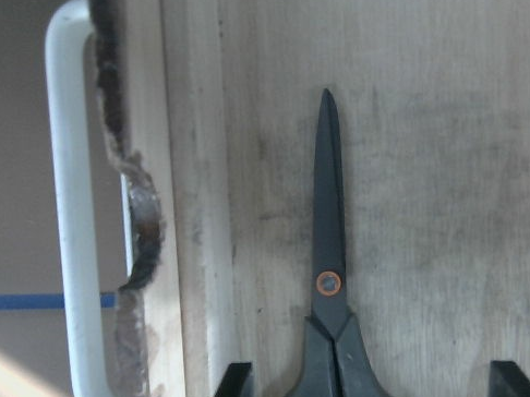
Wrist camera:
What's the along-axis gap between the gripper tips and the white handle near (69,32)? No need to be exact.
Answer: 5 cm in the pointing direction.
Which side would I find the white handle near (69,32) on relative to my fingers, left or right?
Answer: Looks like left.
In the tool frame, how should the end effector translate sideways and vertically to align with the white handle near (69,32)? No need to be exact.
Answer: It's 11 cm left and 11 cm up.
